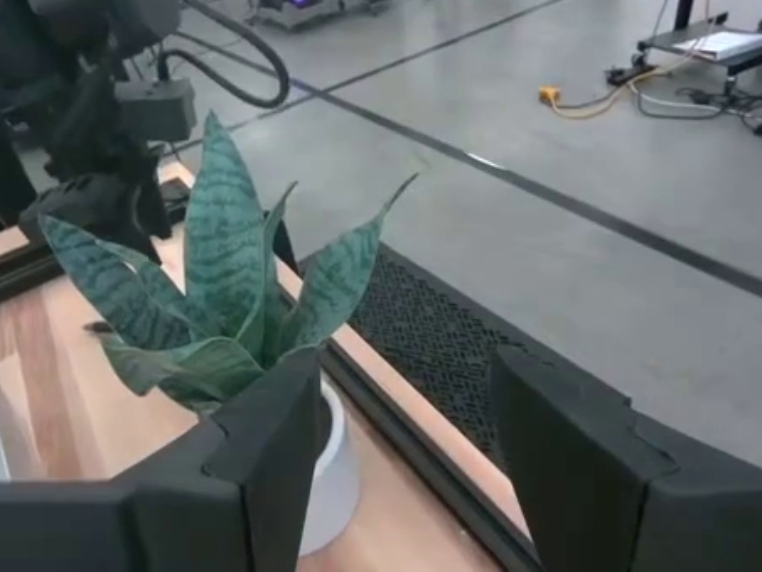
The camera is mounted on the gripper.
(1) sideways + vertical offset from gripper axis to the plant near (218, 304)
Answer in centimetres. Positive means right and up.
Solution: -8.6, -7.0
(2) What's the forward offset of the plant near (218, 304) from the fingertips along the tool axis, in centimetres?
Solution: 18.6
